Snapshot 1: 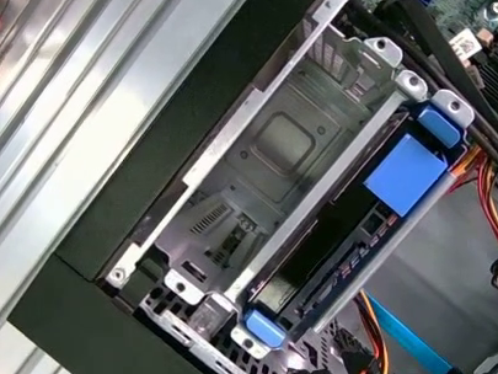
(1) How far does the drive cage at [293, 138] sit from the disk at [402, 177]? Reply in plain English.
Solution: Best guess: 16.5 centimetres.
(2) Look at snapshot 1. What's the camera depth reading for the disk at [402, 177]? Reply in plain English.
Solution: Maybe 18.4 centimetres.
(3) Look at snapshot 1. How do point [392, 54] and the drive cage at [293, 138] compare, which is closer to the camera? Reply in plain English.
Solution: Should be point [392, 54].
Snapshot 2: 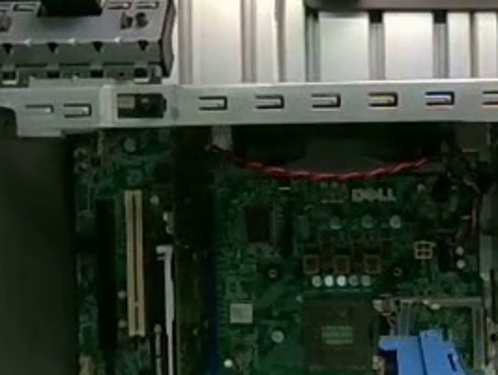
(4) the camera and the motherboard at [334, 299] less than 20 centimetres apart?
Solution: nope
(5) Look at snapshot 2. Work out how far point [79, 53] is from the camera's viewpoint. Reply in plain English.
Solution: About 35.0 centimetres.
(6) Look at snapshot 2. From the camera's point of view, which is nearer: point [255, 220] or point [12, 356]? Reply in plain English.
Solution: point [12, 356]
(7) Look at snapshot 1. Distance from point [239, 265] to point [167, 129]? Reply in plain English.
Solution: About 9.1 centimetres.
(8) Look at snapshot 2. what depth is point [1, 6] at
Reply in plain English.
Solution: It's about 36.4 centimetres away.
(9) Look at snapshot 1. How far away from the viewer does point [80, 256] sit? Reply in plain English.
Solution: Roughly 18.9 centimetres from the viewpoint.
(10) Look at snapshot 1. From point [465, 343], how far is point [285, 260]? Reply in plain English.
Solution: Straight line: 22.1 centimetres.
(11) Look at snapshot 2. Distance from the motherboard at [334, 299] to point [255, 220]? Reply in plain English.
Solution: Roughly 6.7 centimetres.
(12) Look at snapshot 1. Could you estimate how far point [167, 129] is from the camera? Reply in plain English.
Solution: 17.8 centimetres.
